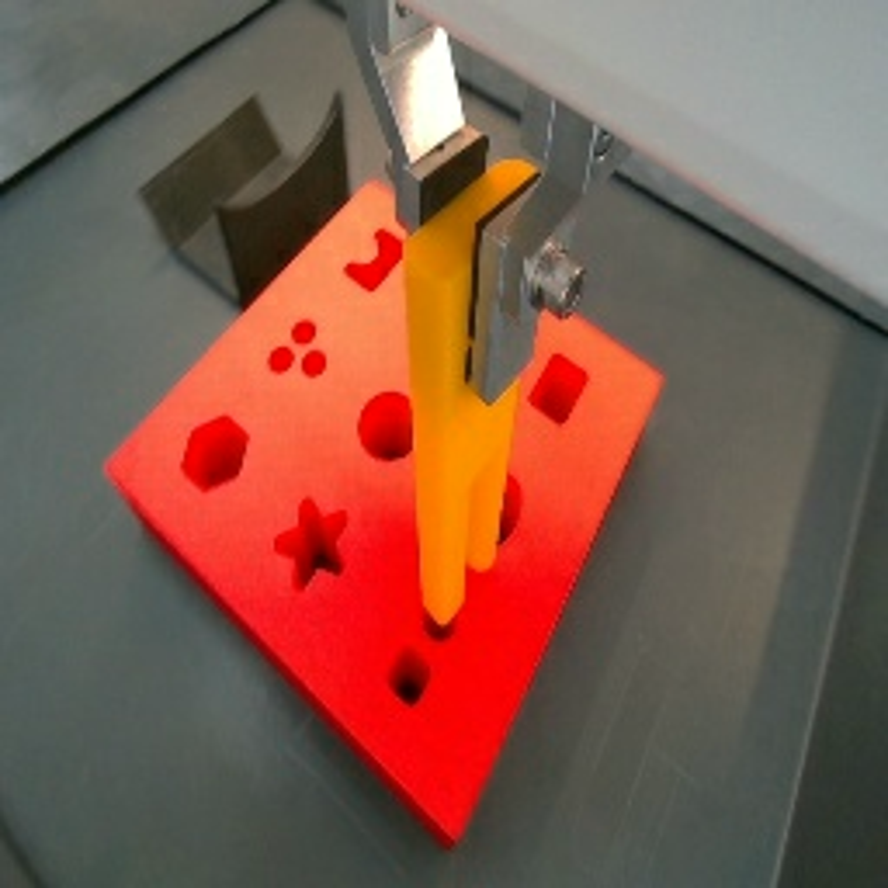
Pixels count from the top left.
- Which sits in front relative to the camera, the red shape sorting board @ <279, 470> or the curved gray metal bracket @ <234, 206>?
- the red shape sorting board
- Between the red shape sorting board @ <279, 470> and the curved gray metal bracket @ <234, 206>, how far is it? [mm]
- 147 mm
